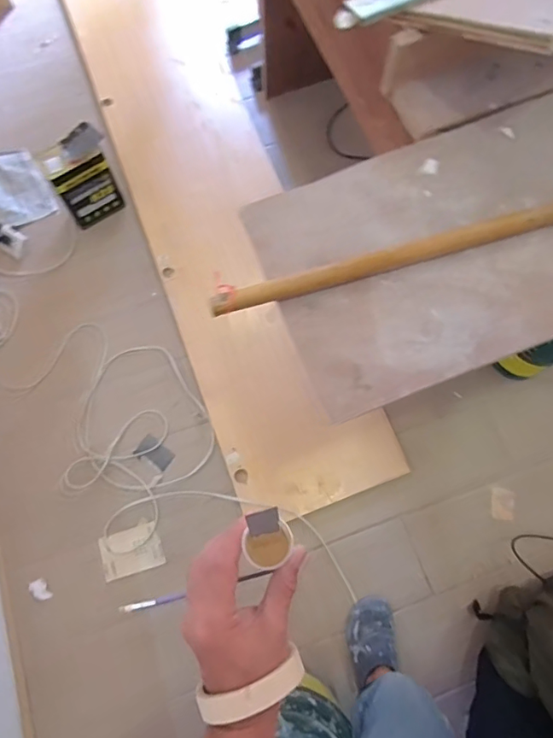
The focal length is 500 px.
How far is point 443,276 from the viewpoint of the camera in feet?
2.041

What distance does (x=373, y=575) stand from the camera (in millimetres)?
1255

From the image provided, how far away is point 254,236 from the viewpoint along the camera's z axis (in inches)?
25.44

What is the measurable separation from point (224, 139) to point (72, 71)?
0.640m

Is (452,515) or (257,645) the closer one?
(257,645)

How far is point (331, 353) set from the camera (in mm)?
609

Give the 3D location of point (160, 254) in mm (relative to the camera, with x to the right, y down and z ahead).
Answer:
(-352, -350, 1508)

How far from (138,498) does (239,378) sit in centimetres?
41.4

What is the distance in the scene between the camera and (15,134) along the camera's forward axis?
1701mm

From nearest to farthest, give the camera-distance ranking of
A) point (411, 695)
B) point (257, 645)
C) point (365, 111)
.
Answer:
point (257, 645), point (411, 695), point (365, 111)

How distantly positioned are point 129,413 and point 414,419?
0.785 meters

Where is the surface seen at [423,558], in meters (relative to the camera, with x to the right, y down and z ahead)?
(0.378, 0.485, 1.270)

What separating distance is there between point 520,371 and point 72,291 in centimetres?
132.5

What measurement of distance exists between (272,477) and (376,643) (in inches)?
17.95

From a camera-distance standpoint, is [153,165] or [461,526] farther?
[153,165]

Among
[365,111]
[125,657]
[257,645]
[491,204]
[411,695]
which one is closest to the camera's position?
[257,645]

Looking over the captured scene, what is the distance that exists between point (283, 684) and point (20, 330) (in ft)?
4.529

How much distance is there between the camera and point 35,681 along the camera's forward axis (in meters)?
1.194

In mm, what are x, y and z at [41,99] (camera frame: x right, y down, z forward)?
(-818, -937, 1722)

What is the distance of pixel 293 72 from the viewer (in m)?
1.561

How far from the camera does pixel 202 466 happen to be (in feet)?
4.376

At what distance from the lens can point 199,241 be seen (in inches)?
58.91

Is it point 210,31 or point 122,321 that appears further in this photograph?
point 210,31
